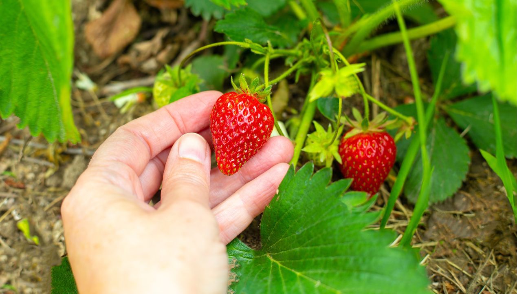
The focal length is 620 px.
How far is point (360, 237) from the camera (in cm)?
22.3
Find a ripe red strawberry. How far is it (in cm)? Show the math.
Location: (240, 126)
Opposite edges: (226, 174), (255, 79)
Size in pixels = √((255 − 226)² + (174 − 79)²) = 99 px
Physical size ≈ 3.9 cm
Distance from the camera = focal length × physical size / size in pixels = 620 × 3.9 / 99 = 24.4 cm
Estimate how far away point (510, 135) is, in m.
0.30
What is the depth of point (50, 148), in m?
0.32
